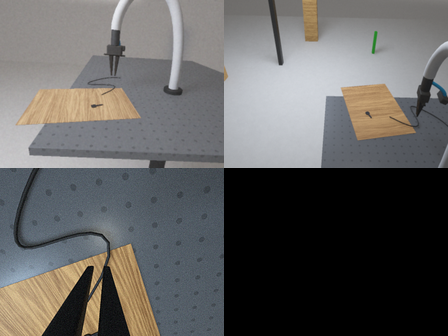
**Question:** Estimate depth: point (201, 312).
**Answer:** about 25.2 centimeters

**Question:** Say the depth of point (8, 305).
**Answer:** about 23.2 centimeters

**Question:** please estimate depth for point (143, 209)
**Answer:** about 16.9 centimeters

